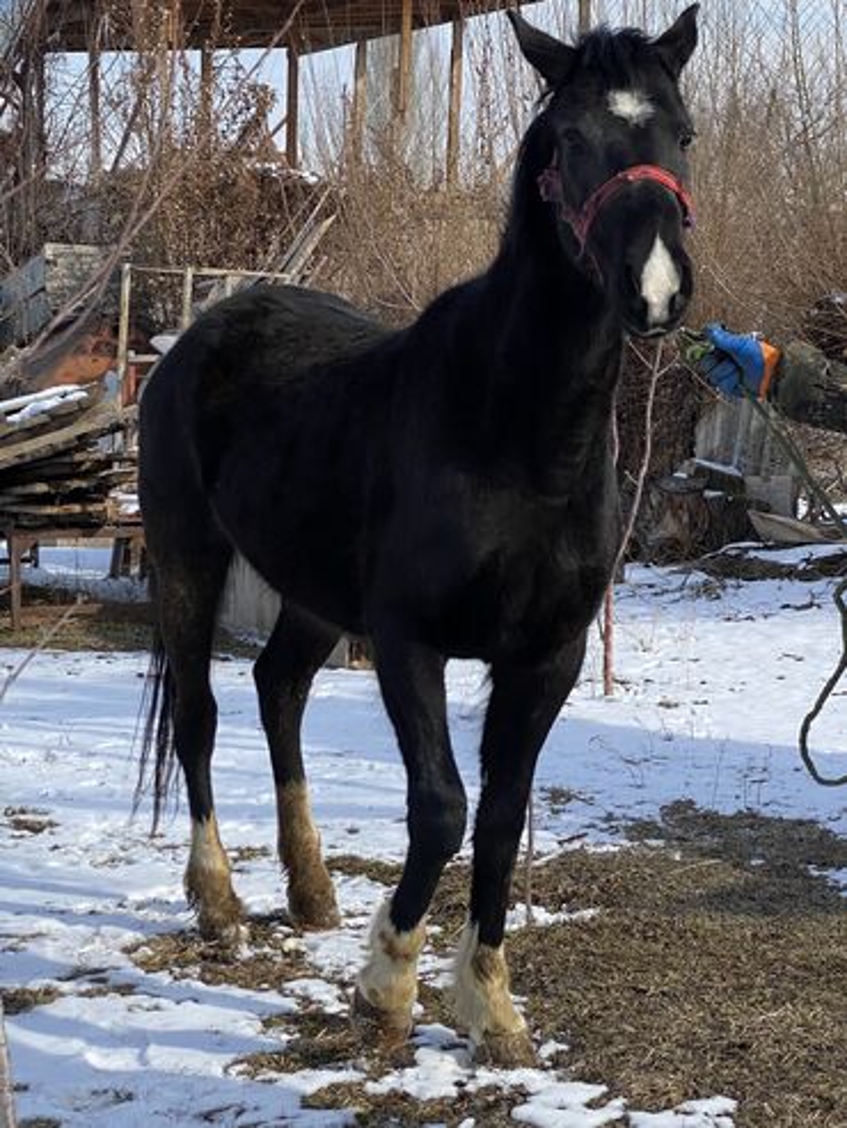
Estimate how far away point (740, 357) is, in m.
3.627
